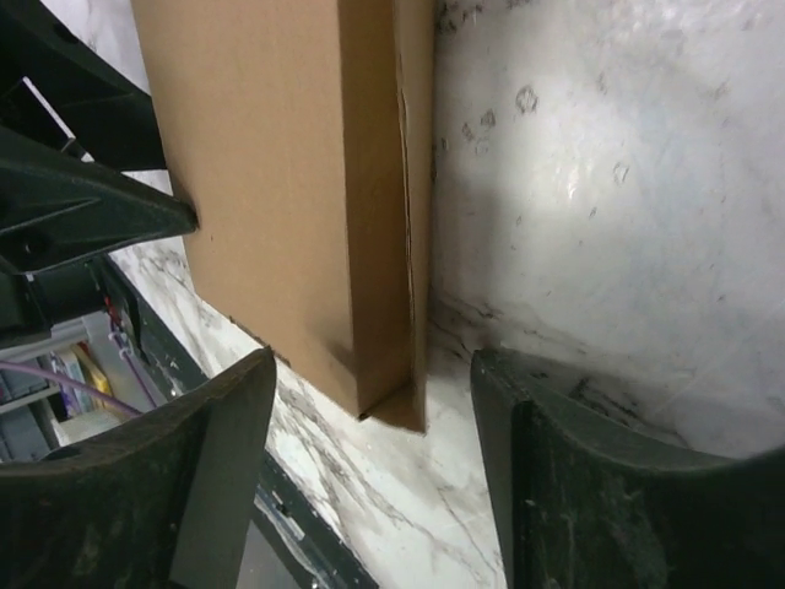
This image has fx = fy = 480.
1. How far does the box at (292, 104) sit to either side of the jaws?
Left by 2.0cm.
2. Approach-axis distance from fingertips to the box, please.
4.0cm.
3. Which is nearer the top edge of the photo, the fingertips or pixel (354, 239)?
Pixel (354, 239).
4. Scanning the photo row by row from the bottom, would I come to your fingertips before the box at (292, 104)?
Yes.
